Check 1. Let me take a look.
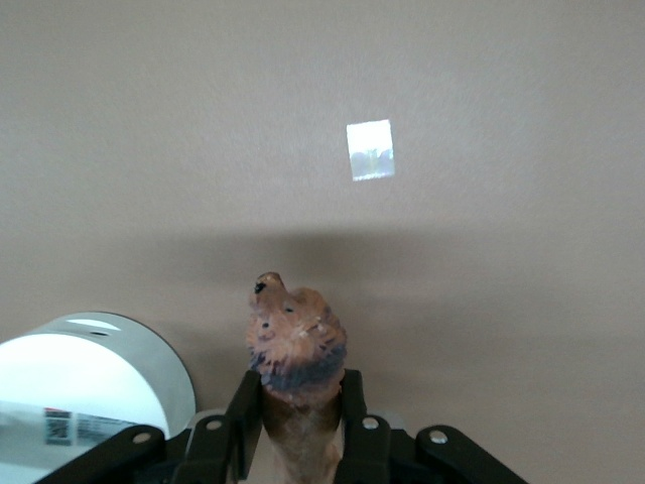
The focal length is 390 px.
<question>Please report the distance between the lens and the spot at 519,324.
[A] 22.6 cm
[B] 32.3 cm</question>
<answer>[A] 22.6 cm</answer>
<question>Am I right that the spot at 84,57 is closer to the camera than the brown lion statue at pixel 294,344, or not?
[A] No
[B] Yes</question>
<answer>[A] No</answer>
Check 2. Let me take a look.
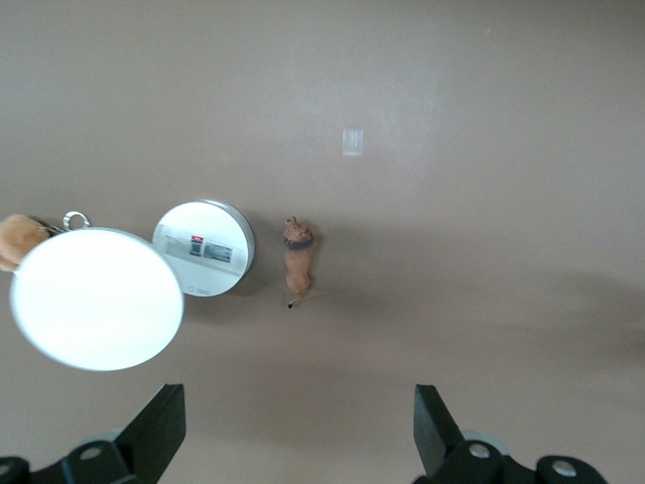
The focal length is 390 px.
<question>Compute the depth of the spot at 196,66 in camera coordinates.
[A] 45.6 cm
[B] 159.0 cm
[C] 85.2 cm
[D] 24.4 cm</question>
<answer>[A] 45.6 cm</answer>
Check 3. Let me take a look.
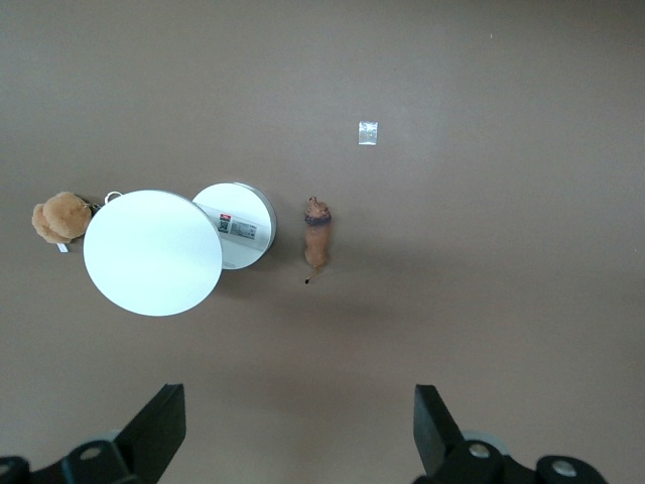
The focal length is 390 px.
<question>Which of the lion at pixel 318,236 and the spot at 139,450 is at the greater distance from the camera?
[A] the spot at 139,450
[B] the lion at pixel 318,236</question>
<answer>[B] the lion at pixel 318,236</answer>
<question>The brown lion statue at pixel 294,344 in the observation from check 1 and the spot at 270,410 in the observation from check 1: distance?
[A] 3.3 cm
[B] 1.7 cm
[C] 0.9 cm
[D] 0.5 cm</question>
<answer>[A] 3.3 cm</answer>
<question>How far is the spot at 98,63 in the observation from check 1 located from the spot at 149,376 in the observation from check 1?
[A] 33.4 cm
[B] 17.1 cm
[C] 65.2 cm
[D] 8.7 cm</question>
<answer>[B] 17.1 cm</answer>
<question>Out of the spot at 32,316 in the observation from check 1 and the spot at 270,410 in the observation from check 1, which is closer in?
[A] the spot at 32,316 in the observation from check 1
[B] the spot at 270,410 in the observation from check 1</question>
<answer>[B] the spot at 270,410 in the observation from check 1</answer>
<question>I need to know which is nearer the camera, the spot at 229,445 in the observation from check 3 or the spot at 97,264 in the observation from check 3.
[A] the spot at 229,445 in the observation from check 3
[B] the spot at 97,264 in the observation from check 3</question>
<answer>[B] the spot at 97,264 in the observation from check 3</answer>
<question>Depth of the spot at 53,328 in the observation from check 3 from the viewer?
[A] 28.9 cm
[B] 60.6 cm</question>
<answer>[B] 60.6 cm</answer>
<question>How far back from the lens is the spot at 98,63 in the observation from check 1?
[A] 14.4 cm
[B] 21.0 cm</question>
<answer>[B] 21.0 cm</answer>
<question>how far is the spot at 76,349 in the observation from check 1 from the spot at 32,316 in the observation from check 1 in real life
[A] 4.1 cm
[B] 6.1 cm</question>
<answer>[B] 6.1 cm</answer>
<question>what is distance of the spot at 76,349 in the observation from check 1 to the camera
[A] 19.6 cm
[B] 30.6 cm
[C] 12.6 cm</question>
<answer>[A] 19.6 cm</answer>
